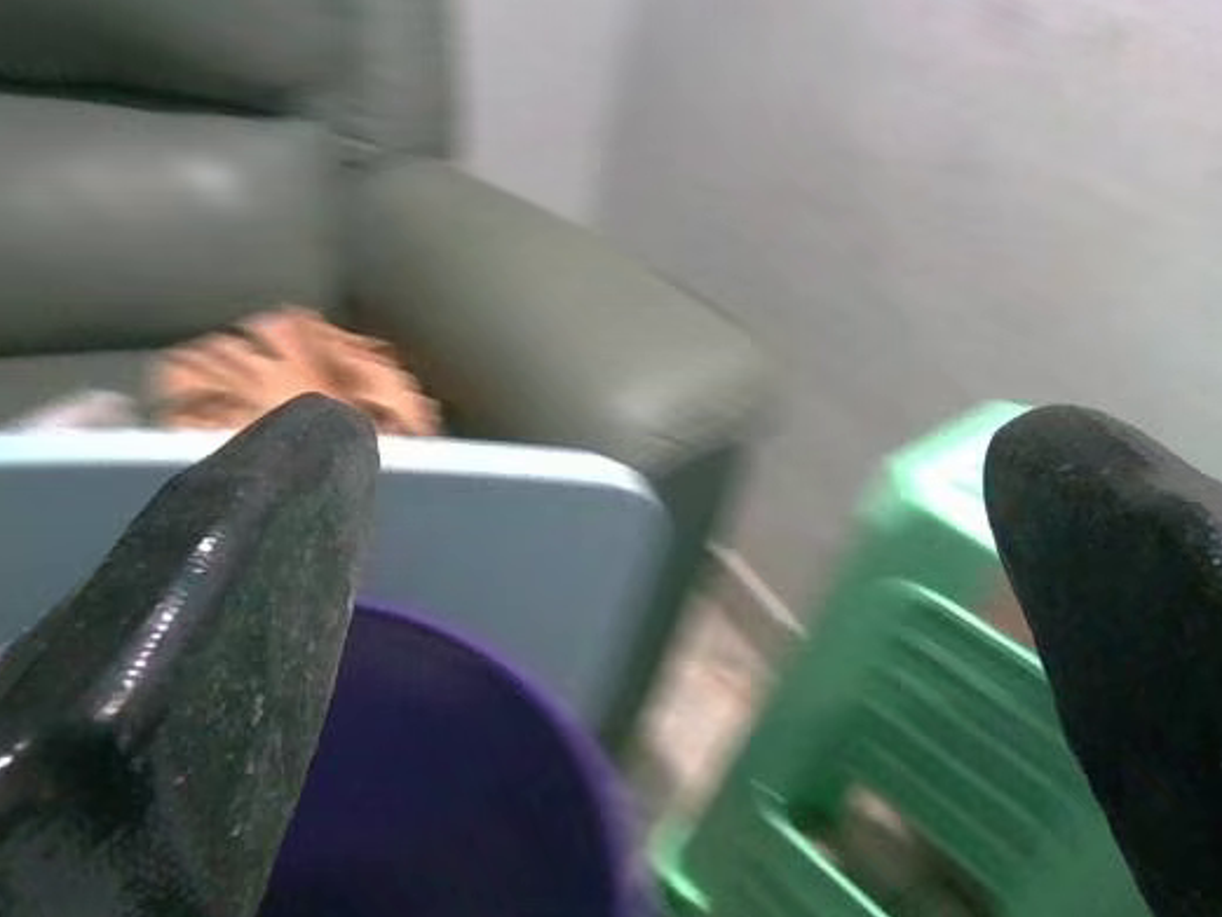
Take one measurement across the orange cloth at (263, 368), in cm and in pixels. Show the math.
Real size ≈ 22.1 cm
Edges: (153, 365), (409, 373)
Size in the image = √((409 − 153)² + (373 − 365)²) = 256 px
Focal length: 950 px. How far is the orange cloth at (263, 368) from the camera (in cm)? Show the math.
Depth = focal length × real size / size in the image = 950 × 22.1 / 256 = 82.0 cm
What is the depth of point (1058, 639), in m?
0.09
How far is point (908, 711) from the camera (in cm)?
68.6
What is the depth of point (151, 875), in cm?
5.9
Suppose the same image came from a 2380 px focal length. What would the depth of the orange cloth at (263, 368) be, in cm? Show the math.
Depth = focal length × real size / size in the image = 2380 × 22.1 / 256 = 205.5 cm
